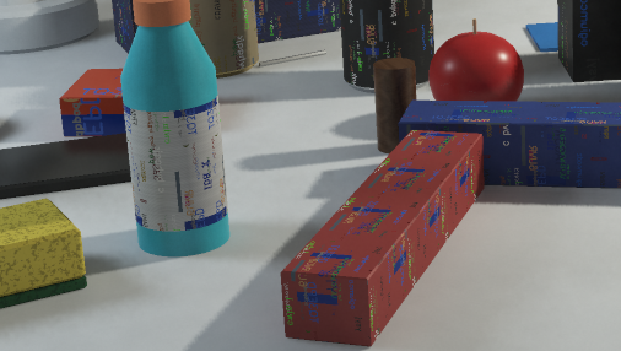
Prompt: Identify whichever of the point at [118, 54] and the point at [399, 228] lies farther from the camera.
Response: The point at [118, 54].

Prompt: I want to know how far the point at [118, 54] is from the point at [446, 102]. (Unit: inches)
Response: Roughly 15.2 in.

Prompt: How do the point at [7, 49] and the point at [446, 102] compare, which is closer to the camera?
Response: The point at [446, 102].

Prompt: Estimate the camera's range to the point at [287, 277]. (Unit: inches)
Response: Roughly 28.7 in.

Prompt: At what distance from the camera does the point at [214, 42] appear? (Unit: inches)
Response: Roughly 45.1 in.

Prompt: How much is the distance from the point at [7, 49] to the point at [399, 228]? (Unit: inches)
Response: Roughly 23.0 in.

